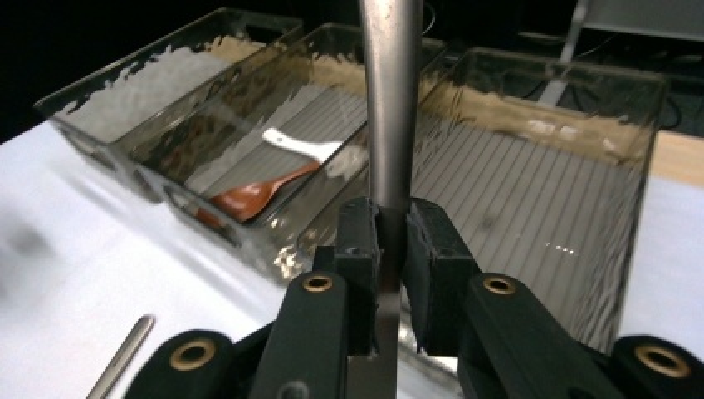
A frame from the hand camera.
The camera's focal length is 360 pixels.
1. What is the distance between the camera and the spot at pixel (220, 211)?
About 232 mm from the camera.
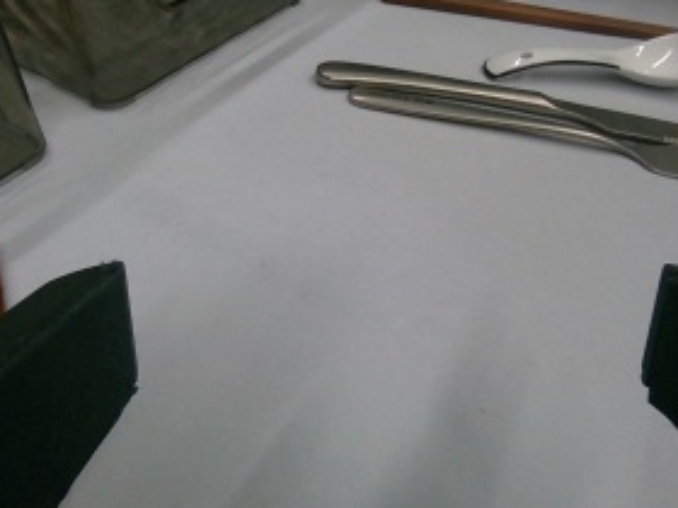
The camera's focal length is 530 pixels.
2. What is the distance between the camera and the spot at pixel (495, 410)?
About 151 mm from the camera.
